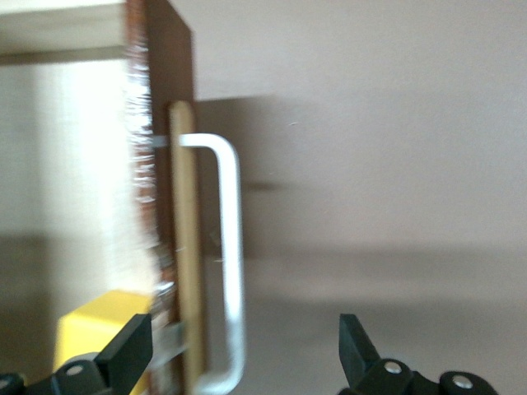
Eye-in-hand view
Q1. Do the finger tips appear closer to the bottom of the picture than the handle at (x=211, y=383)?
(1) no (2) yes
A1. 1

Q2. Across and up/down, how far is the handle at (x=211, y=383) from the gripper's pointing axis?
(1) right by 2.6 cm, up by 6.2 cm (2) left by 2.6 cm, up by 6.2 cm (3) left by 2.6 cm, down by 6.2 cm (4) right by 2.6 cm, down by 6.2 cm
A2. 3

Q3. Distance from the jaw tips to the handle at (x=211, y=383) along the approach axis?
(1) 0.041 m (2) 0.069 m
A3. 1

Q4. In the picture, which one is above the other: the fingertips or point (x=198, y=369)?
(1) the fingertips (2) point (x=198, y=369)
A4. 1

